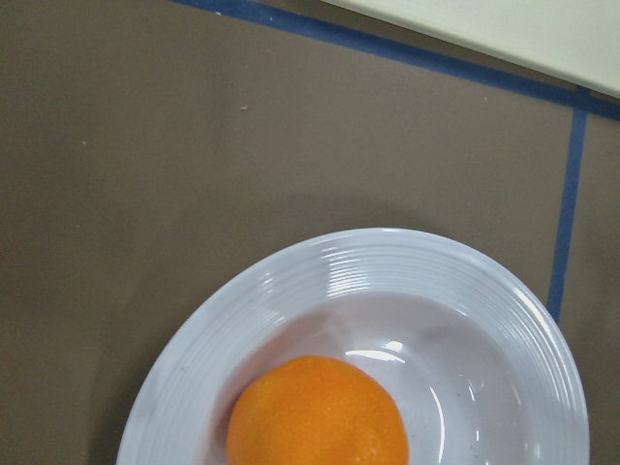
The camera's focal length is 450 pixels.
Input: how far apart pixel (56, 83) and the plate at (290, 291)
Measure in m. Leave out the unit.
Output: 0.137
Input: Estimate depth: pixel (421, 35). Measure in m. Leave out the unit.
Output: 0.235
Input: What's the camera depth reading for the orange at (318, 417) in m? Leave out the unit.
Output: 0.173
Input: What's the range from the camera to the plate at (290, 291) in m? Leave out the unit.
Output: 0.191
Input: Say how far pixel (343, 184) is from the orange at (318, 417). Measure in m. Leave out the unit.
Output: 0.112
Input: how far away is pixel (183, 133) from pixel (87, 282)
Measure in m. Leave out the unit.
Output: 0.080
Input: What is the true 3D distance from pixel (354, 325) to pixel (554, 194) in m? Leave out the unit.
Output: 0.146
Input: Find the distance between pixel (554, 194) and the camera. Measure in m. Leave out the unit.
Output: 0.261
